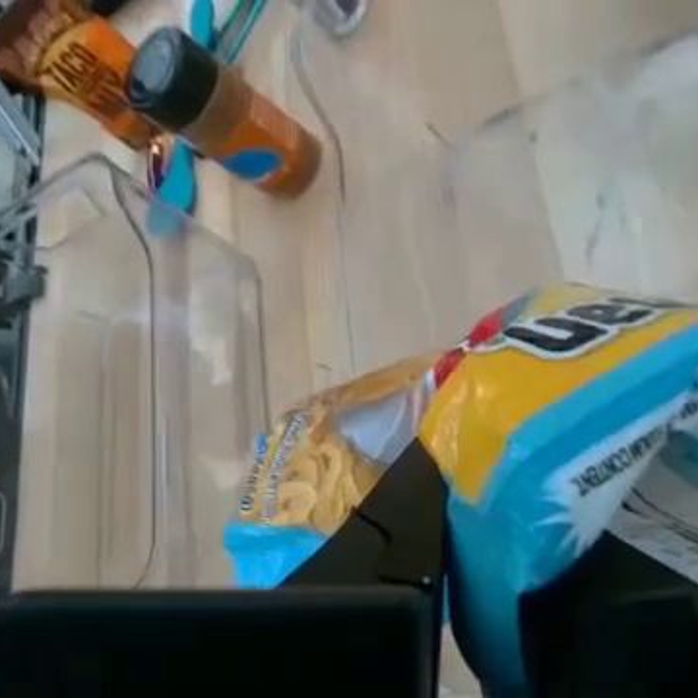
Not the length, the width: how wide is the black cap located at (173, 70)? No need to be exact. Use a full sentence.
The true width of the black cap located at (173, 70) is 0.04 meters.
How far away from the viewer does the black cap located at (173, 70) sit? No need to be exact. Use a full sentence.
Relative to the camera, the black cap located at (173, 70) sits at a depth of 0.29 meters.
